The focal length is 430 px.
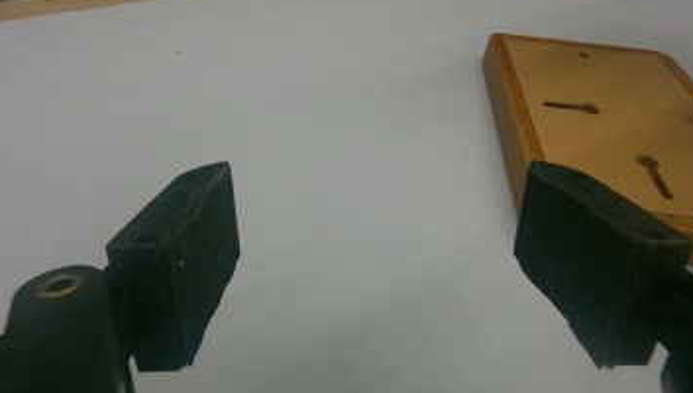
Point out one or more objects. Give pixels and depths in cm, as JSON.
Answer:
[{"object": "board", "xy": [625, 138], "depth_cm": 21.7}]

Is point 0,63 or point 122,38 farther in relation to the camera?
point 122,38

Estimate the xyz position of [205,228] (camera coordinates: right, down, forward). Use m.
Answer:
(-0.028, 0.007, 0.086)

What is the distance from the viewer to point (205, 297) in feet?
0.280

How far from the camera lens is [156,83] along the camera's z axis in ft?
0.859

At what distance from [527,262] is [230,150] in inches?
6.39

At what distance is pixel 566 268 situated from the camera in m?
0.089

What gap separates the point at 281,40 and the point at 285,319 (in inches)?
8.94

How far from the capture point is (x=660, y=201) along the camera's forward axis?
0.603ft

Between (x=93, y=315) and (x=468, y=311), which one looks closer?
(x=93, y=315)

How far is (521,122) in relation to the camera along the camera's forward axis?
222 millimetres

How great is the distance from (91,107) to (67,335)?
218 mm

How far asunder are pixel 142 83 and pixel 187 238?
219mm

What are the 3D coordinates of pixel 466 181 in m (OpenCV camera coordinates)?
(0.060, -0.007, 0.214)

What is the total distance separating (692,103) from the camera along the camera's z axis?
24.8cm

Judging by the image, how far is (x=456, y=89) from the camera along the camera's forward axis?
28.0 centimetres

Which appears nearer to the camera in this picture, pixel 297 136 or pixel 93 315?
pixel 93 315

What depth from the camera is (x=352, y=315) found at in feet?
0.513
